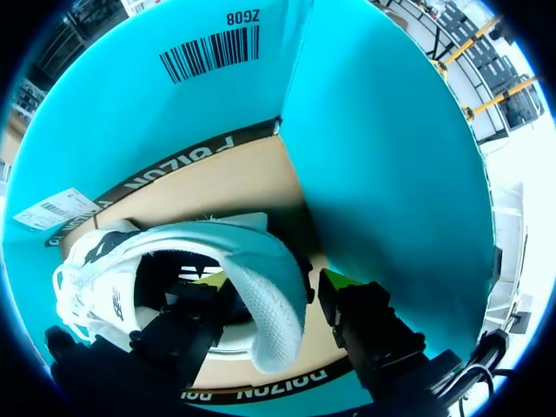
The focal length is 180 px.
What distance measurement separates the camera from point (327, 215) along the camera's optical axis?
128 millimetres

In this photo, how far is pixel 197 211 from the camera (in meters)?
0.158

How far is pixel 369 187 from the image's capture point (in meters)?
0.069

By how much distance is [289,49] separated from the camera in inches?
2.55

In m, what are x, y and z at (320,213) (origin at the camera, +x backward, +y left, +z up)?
(-0.139, -0.032, -0.007)

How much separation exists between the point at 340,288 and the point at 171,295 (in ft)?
0.259

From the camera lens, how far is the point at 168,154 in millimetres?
122

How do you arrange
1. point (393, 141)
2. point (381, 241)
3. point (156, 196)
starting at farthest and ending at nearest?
point (156, 196) > point (381, 241) > point (393, 141)

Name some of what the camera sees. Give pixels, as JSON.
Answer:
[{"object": "black barcode", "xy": [209, 48]}]

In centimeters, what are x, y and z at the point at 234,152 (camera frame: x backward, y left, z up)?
(-16.4, 4.1, 4.9)

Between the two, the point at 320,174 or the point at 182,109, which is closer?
the point at 182,109

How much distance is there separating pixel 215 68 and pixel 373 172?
0.082 m

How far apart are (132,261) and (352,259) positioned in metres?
0.137

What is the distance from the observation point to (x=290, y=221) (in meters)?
0.165

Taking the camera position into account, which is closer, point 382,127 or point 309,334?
point 382,127

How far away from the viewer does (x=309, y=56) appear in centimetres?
6.3

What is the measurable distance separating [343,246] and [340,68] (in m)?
0.104

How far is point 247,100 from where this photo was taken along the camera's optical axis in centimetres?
10.0
